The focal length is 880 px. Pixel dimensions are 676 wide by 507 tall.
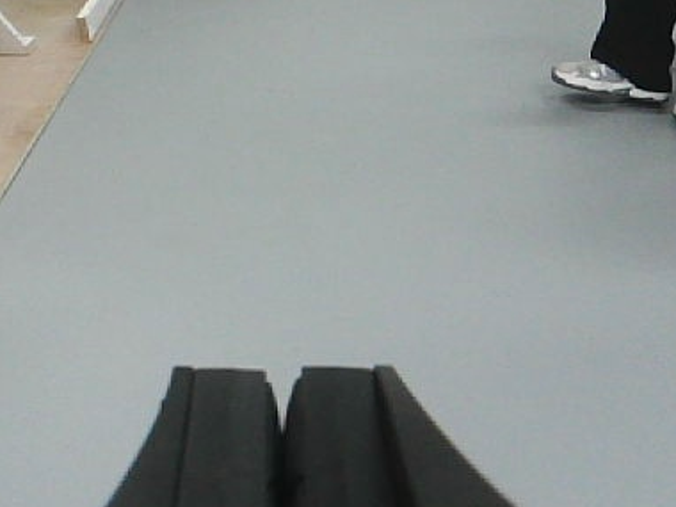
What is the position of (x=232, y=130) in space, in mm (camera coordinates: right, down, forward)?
(-261, -305, 2159)

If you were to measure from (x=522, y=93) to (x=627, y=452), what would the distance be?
124.1cm

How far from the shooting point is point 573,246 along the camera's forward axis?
5.826 feet

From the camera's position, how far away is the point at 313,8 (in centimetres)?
291.0

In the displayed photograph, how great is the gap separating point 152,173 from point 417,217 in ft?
2.00

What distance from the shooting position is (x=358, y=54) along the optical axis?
8.448ft

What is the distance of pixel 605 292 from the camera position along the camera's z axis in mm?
1655

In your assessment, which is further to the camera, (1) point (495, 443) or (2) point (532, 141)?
(2) point (532, 141)

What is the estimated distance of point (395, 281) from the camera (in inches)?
65.49

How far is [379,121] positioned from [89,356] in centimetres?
103.2

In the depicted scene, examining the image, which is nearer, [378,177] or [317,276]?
[317,276]

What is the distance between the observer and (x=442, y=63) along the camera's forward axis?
2.52 meters

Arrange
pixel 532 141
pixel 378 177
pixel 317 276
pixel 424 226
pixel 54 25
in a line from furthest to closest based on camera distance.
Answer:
1. pixel 54 25
2. pixel 532 141
3. pixel 378 177
4. pixel 424 226
5. pixel 317 276

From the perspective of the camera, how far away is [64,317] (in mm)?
1549

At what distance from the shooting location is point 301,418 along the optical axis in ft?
0.42

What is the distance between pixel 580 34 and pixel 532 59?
265 millimetres

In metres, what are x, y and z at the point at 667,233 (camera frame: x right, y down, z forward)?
(0.656, -0.042, 1.819)

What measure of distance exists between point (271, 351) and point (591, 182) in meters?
0.89

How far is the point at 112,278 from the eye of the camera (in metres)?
1.65

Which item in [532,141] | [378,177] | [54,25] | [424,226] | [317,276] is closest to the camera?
[317,276]

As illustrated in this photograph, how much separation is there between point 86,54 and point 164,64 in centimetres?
25.0

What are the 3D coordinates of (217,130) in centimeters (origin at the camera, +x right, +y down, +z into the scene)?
(-29.7, -30.5, 215.8)

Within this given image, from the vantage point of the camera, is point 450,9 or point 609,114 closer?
point 609,114
